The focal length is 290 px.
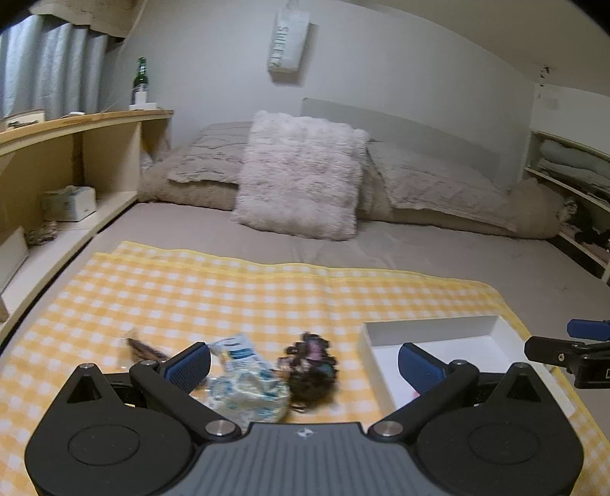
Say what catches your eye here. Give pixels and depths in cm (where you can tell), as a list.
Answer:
- brown wrapper [143, 349]: 31.6 cm
- fluffy pillow [301, 179]: 74.8 cm
- white box [434, 330]: 45.7 cm
- beige bed [419, 252]: 80.0 cm
- yellow checked cloth [229, 297]: 50.8 cm
- clear blue-and-white packet [247, 381]

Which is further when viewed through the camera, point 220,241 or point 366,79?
point 366,79

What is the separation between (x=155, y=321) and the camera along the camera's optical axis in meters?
0.407

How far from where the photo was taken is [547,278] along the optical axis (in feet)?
2.562

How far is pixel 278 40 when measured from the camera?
80.8 cm

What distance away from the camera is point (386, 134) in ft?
3.827

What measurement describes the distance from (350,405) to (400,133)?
49.05 inches

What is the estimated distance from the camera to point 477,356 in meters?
0.440

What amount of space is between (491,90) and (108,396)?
1789 millimetres

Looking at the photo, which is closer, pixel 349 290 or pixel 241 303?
pixel 241 303

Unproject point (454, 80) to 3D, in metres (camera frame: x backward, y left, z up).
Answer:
(-1.016, -0.749, 0.986)

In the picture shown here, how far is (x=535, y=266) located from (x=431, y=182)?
546mm

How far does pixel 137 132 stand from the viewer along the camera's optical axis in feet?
2.370

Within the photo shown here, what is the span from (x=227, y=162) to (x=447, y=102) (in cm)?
111.2

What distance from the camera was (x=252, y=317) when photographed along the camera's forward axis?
1.566 ft

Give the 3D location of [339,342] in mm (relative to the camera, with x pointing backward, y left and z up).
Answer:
(-455, -57, -104)

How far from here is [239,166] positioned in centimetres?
82.3
